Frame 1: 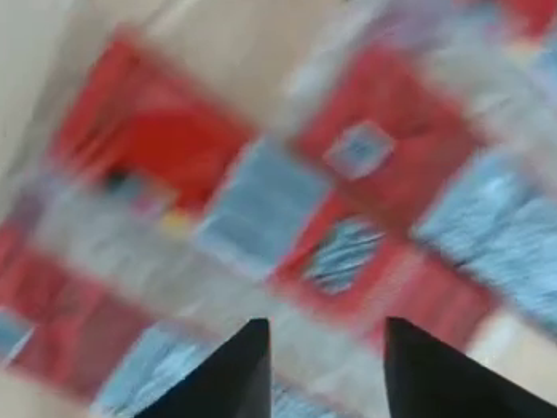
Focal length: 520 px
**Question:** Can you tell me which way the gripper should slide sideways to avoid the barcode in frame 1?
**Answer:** right

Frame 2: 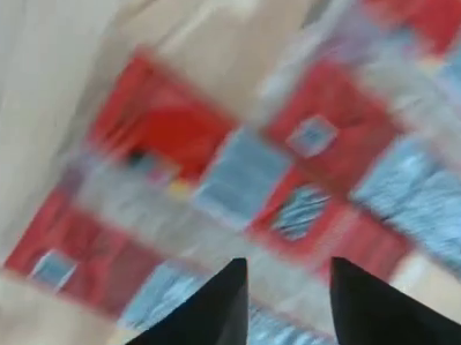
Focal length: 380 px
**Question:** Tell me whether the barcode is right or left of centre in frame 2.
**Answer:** left

